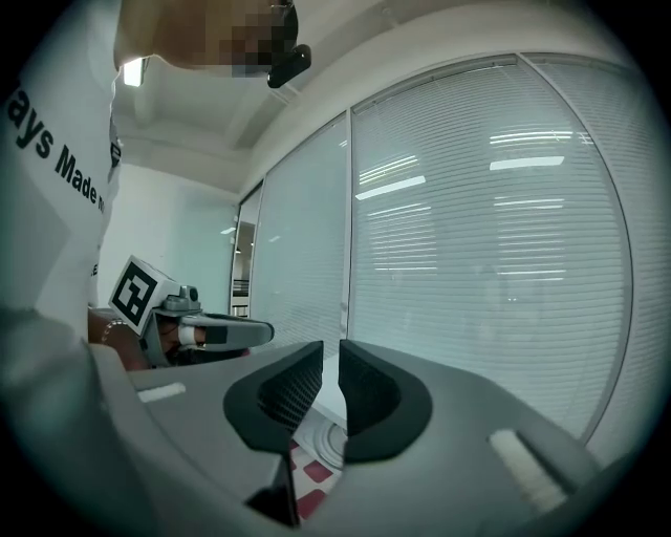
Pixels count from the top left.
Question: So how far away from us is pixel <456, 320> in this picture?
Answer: ~0.422 meters

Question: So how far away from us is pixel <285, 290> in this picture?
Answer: ~1.067 meters

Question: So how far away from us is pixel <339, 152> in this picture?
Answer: ~0.856 meters

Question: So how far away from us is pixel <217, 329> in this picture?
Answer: ~0.139 meters

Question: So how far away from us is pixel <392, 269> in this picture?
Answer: ~0.589 meters

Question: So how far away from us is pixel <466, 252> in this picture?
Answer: ~0.428 meters

